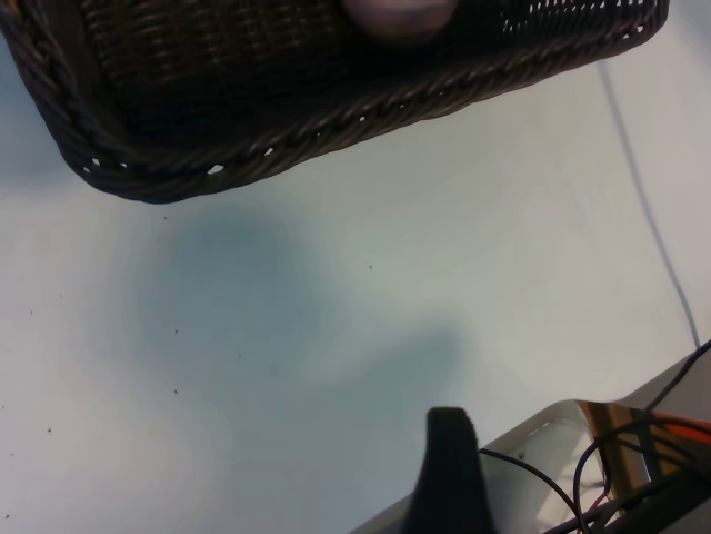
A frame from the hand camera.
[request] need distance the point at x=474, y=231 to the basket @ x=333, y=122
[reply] About 15.8 cm.
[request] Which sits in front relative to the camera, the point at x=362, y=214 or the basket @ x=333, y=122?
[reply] The basket @ x=333, y=122.
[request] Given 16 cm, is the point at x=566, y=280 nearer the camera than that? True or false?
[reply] False.
